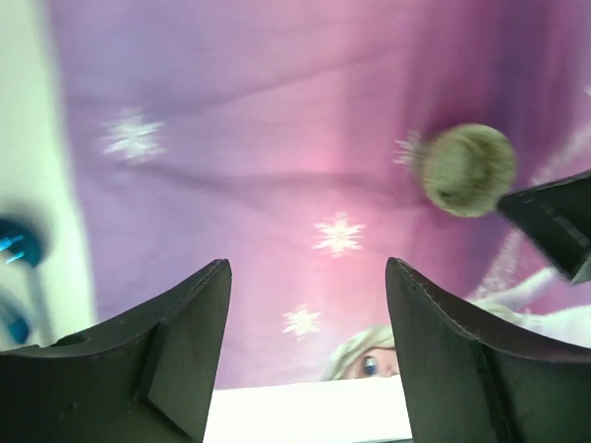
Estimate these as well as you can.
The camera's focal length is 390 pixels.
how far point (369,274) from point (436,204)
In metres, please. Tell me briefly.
Somewhere around 0.089 metres.
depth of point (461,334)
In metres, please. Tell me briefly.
I'd say 0.075 metres.
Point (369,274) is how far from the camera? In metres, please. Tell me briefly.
0.353 metres from the camera.
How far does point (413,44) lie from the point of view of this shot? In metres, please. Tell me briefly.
Approximately 0.298 metres.
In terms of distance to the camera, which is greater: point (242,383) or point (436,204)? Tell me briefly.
I'd go with point (242,383).
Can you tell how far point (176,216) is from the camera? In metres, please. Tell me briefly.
0.321 metres or so.
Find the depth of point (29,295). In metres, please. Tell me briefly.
It's 0.331 metres away.
